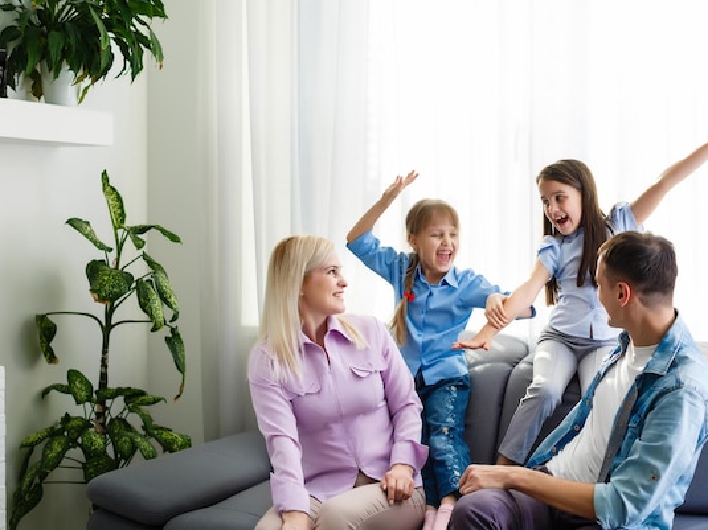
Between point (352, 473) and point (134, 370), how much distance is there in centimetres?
170

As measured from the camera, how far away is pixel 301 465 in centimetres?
278

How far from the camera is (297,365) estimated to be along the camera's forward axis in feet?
9.14

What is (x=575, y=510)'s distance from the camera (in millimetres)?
2263

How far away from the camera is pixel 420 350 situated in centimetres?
326

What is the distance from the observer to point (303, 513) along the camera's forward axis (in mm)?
2651

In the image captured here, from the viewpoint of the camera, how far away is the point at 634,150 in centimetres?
331

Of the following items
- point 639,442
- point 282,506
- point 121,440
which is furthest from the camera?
point 121,440

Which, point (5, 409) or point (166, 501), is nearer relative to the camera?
point (166, 501)

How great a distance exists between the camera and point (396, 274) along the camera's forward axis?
11.1ft

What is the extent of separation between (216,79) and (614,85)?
5.01ft

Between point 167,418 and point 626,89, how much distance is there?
7.27 feet

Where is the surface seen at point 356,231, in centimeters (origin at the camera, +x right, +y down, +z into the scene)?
(1, -11, 340)

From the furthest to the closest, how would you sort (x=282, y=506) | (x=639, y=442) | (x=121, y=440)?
(x=121, y=440), (x=282, y=506), (x=639, y=442)

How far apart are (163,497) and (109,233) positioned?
54.2 inches

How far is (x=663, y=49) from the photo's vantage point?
128 inches

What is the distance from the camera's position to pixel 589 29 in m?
3.35

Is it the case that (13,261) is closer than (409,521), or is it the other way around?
(409,521)

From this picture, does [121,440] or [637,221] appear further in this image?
[121,440]

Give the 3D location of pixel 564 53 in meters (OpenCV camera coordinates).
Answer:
(0.67, -0.68, 3.37)

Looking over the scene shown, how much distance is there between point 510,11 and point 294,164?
958mm

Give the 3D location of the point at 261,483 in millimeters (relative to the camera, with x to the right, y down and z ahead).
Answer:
(-288, 680, 3305)

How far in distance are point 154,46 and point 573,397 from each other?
5.93ft
